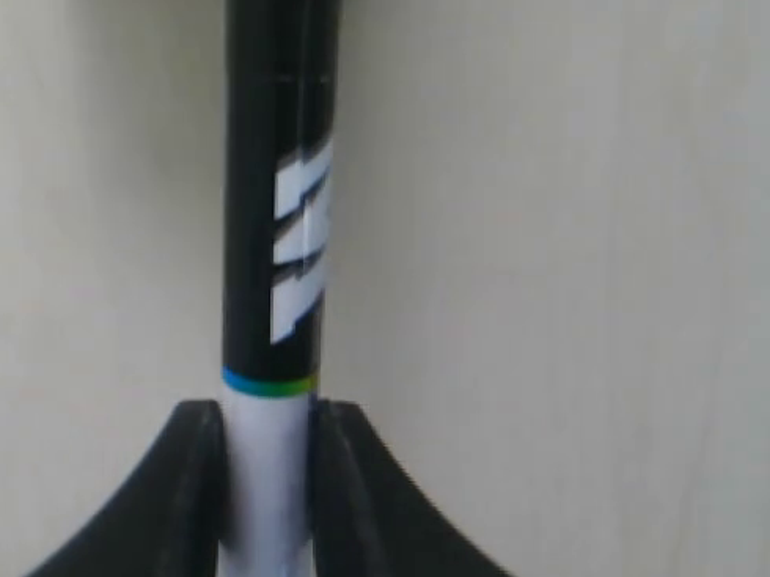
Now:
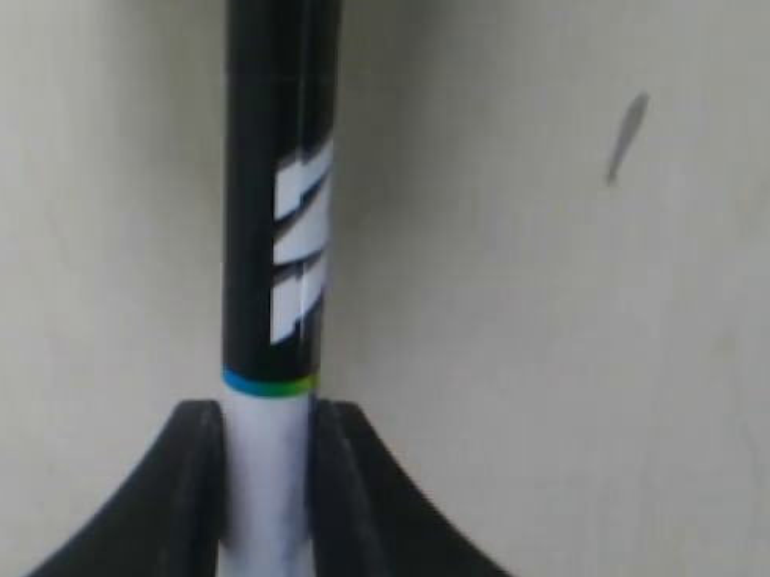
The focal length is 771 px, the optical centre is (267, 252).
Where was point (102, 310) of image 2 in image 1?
[85, 149]
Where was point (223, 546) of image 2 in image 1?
moved
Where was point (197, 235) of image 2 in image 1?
[166, 58]
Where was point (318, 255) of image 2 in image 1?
moved
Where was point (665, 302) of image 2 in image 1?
[612, 66]
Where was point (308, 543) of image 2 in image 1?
moved
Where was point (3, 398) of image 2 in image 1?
[0, 252]
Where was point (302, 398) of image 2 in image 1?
moved
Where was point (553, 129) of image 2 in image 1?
out of view
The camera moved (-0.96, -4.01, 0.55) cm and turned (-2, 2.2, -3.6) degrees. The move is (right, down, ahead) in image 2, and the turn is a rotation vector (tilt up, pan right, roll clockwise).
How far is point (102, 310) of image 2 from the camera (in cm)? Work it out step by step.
Same point in image 1: (85, 149)
Lens distortion: small
Without the rotation = (85, 149) rotated by (2, -2.2, 3.6) degrees = (60, 108)
Shift in y = 108 - 310 = -202 px
Pixels from centre = 108 - 252 = -144 px
Depth = (focal length * move down - pixels from centre * move ahead) / shift = (771 * (-4.01) - (-144) * 0.55) / (-202) = (-3091.71 - (-79.2)) / (-202) = -3012.51 / (-202) = 14.9 cm
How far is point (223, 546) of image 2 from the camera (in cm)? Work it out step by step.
Same point in image 1: it moved, so can't triangulate
Depth: about 11.1 cm
